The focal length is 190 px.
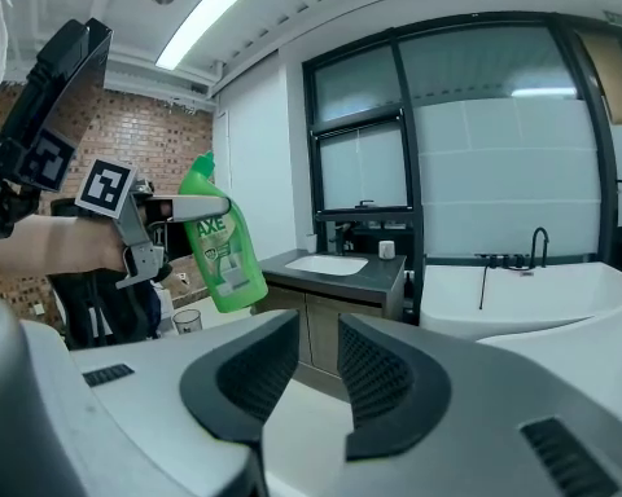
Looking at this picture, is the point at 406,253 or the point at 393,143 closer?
the point at 393,143

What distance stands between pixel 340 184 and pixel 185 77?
6.696ft

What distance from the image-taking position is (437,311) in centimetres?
78.1

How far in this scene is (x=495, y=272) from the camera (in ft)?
3.39

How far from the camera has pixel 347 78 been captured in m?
1.42

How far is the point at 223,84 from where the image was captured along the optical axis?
179.4cm

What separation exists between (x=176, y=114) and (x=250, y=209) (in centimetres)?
151.3

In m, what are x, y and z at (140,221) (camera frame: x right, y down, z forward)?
(-0.198, -0.024, 0.189)

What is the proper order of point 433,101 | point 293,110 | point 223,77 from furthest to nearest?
point 223,77
point 293,110
point 433,101

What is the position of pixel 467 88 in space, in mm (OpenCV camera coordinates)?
(1180, -1164, 923)

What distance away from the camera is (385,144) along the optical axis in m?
1.38

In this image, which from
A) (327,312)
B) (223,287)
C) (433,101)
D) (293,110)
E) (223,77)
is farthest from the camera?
(223,77)

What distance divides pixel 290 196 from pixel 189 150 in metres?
1.53

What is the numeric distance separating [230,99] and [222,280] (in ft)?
8.45

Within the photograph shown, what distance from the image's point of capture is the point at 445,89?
101.7cm

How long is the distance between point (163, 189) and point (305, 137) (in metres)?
1.64

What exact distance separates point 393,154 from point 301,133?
849 mm

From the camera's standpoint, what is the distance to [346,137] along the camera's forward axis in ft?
5.07

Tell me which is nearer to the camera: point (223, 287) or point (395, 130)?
point (223, 287)

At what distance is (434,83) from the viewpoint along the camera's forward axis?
1042mm

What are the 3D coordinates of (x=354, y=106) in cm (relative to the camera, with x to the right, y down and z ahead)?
(38.5, -126.7, 146.2)

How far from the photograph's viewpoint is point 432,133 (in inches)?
46.31

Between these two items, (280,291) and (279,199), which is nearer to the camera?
(280,291)
